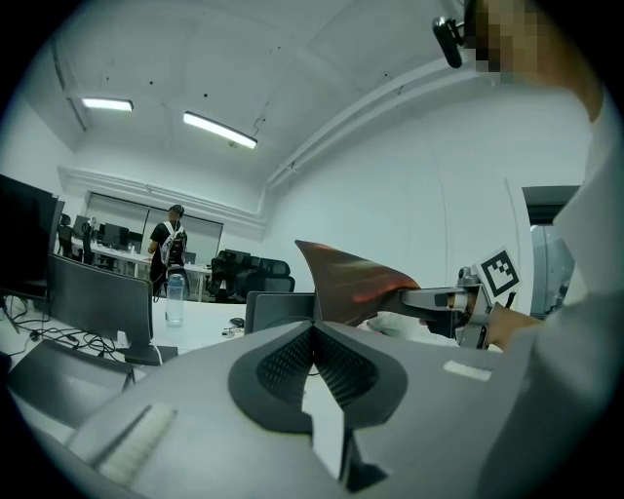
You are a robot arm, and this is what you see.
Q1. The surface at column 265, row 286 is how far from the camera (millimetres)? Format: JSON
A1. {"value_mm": 1323}

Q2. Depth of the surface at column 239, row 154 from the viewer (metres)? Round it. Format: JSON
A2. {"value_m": 2.64}

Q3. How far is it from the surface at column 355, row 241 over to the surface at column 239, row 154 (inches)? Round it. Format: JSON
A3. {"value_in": 118}

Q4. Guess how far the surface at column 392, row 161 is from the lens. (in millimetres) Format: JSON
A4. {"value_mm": 1268}

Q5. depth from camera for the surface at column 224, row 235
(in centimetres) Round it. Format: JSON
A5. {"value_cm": 311}

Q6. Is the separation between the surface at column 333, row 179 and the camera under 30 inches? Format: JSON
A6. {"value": false}

